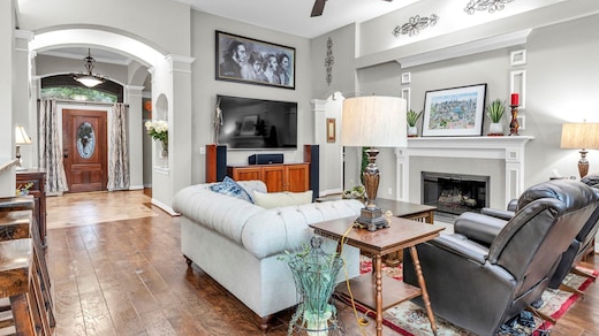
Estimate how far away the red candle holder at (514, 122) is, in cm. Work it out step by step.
Opposite edges: (514, 105), (514, 135)
True span: about 37.3 cm
Span in the image = 135 - 105 = 30 px
Focal length: about 350 px
Distance from the camera = focal length * true span / span in the image = 350 * 37.3 / 30 = 435.2 cm
